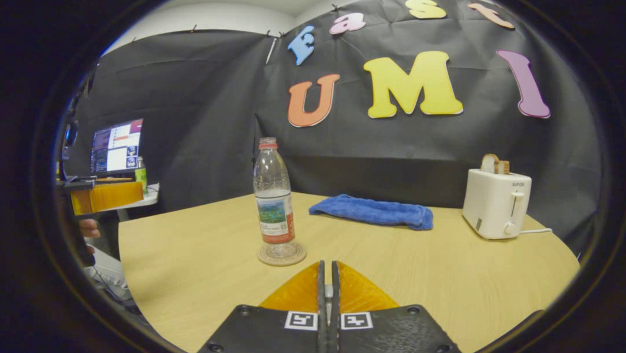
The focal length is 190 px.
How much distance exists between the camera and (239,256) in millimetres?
284

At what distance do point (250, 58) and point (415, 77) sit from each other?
1192 millimetres

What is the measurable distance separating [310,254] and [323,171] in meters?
0.52

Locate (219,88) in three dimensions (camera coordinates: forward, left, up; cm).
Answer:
(98.4, 63.7, 66.4)

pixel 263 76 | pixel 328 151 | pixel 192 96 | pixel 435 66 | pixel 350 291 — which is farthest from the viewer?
pixel 263 76

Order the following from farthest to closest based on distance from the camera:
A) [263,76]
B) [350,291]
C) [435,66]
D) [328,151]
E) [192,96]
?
[263,76], [192,96], [328,151], [435,66], [350,291]

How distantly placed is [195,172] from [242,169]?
0.30 meters

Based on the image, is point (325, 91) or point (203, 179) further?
point (203, 179)

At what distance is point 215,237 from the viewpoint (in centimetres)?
36.1

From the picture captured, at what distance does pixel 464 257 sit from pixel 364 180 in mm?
487

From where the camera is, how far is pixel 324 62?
803 millimetres

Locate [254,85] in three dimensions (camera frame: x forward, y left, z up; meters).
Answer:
(1.099, 0.419, 0.717)

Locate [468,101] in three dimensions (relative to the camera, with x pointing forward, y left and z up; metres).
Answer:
(0.385, -0.487, 0.284)

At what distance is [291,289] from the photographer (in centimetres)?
9.6

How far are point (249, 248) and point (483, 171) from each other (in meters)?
0.61

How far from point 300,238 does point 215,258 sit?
7.25 inches

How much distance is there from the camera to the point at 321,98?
2.648 feet

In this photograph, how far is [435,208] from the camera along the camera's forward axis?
517mm

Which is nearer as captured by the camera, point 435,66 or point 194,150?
point 435,66

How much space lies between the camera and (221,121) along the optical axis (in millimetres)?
1004

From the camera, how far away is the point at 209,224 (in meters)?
0.44

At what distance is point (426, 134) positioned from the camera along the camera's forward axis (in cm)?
51.1
